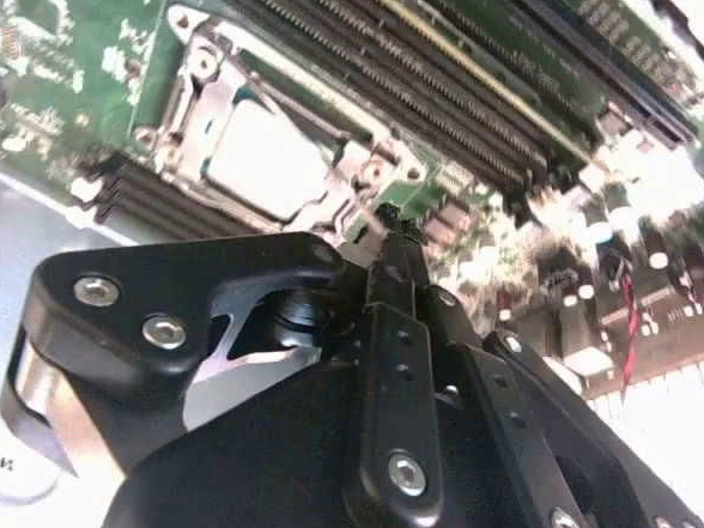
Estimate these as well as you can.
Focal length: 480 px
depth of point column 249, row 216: 21 centimetres
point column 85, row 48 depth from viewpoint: 17 centimetres
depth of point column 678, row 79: 14 centimetres
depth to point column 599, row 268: 19 centimetres
